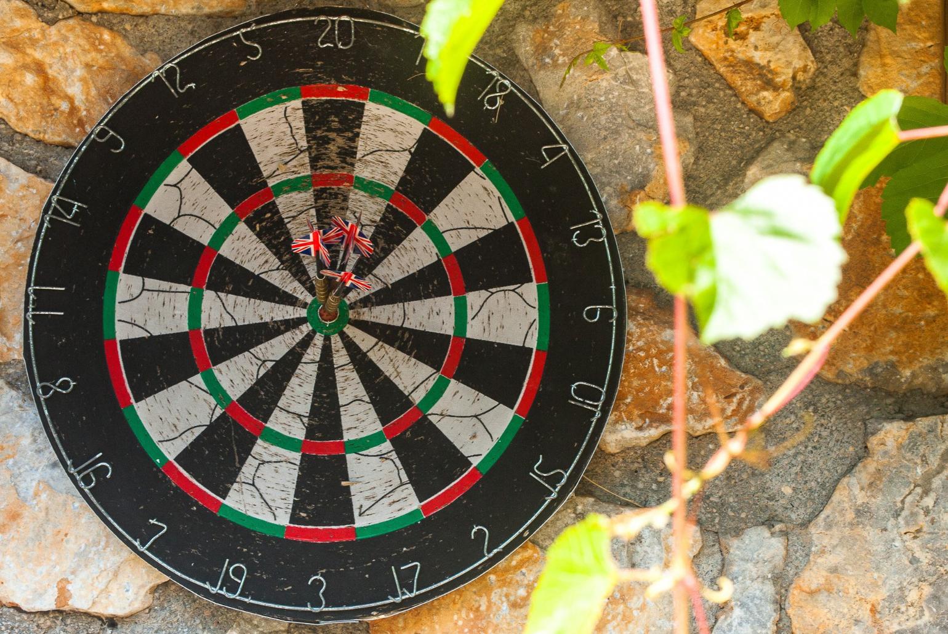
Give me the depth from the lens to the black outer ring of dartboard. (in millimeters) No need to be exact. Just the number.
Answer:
784
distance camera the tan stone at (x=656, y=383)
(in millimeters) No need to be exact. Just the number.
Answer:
810
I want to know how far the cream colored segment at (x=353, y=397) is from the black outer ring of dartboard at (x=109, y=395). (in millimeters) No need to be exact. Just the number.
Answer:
183
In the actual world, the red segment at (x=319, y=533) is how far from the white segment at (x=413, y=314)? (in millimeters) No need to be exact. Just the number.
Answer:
184
